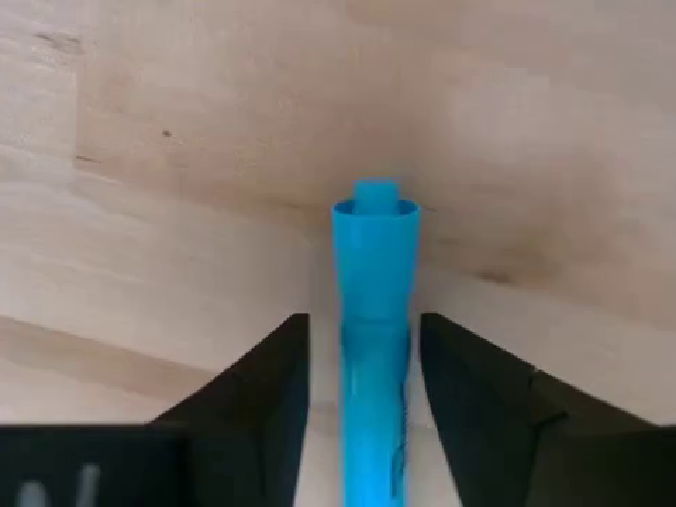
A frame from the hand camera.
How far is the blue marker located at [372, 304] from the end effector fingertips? Measured from the fingertips, the blue marker located at [372, 304] is 1.3 cm away.
